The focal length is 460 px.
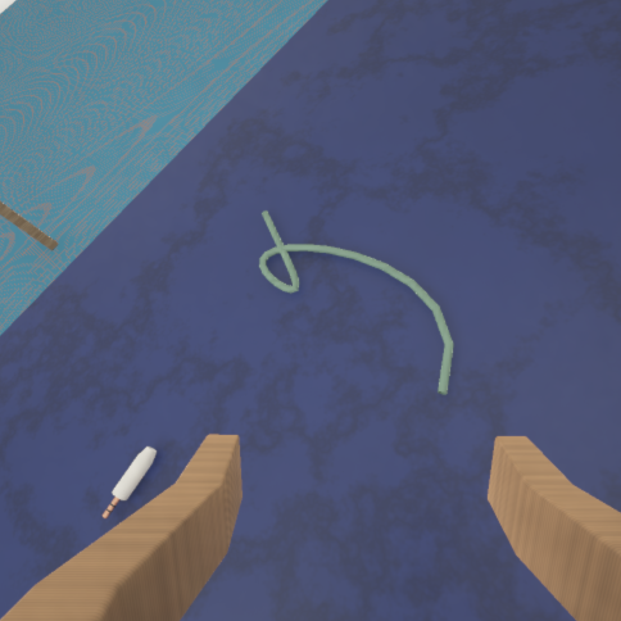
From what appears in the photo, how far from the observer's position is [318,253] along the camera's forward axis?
313 millimetres

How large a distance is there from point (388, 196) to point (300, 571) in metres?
0.23

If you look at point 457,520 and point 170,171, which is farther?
point 170,171

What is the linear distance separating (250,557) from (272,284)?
0.17 meters

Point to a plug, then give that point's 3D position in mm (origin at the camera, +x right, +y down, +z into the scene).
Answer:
(131, 477), at (-105, 99, 271)

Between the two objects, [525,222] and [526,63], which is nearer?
[525,222]

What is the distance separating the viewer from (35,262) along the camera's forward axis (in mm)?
1949

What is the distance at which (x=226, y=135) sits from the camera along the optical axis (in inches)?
16.05

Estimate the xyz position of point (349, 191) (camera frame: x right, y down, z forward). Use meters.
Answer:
(0.029, -0.085, 0.329)

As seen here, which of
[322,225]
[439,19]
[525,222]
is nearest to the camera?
[525,222]

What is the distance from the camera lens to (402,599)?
0.671 ft

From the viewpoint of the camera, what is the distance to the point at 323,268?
30.5 cm

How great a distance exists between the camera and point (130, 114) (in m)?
2.24

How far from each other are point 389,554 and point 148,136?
2229 mm

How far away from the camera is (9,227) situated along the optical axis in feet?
7.00

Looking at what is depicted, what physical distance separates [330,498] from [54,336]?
0.26 metres

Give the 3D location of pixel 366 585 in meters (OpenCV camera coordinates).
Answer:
(0.027, 0.130, 0.212)

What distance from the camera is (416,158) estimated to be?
32.3 centimetres
